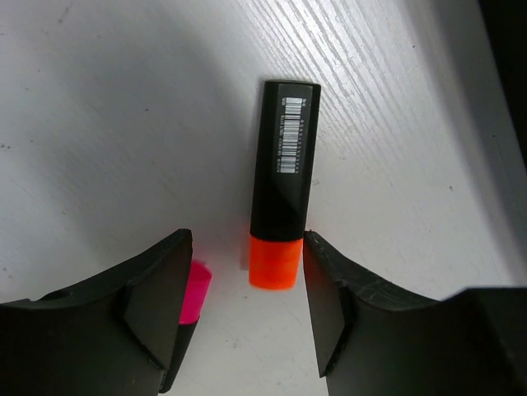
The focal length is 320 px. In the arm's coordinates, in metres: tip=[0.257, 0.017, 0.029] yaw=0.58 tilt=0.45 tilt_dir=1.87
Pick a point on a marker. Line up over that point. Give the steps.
Marker: at (290, 103)
Spot straight below the gripper: (242, 216)
Error right in the image ≈ 0.020 m
Error up in the image ≈ 0.058 m
Image right, in the arm's axes = (cos(yaw), sin(yaw)) = (cos(0.58), sin(0.58)) = (0.836, 0.548)
Image up, in the arm's axes = (-sin(yaw), cos(yaw)) = (-0.548, 0.836)
Move = error right * image right + error up * image up = 0.020 * (0.836, 0.548) + 0.058 * (-0.548, 0.836) = (-0.015, 0.059) m
Target = tip + move = (0.257, 0.017) + (-0.015, 0.059) = (0.242, 0.076) m
Length of the move = sqrt((-0.015)^2 + 0.059^2) = 0.061 m
Lined up already (within 0.02 m)? 0.061 >= 0.02, so no
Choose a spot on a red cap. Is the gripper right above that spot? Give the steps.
Red cap: at (275, 260)
Spot straight below the gripper: (242, 216)
Error right in the image ≈ 0.015 m
Error up in the image ≈ -0.017 m
Image right, in the arm's axes = (cos(yaw), sin(yaw)) = (cos(0.58), sin(0.58)) = (0.836, 0.548)
Image up, in the arm's axes = (-sin(yaw), cos(yaw)) = (-0.548, 0.836)
Move = error right * image right + error up * image up = 0.015 * (0.836, 0.548) + (-0.017) * (-0.548, 0.836) = (0.022, -0.006) m
Target = tip + move = (0.257, 0.017) + (0.022, -0.006) = (0.279, 0.011) m
Length of the move = sqrt(0.022^2 + (-0.006)^2) = 0.023 m
Lined up (within 0.02 m)? 0.023 >= 0.02, so no
